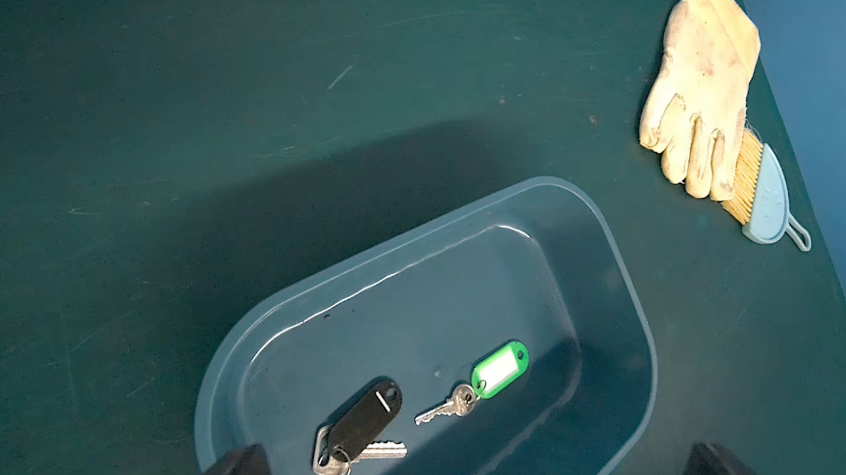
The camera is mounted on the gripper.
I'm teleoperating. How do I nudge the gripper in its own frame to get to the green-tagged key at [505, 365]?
It's 1.8 cm right, 14.6 cm down and 15.5 cm forward in the gripper's frame.
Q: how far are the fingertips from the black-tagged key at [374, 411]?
The black-tagged key at [374, 411] is 18.2 cm away.
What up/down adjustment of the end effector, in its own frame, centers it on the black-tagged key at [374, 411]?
It's 13.2 cm down in the gripper's frame.
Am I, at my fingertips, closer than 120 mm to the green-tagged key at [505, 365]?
no
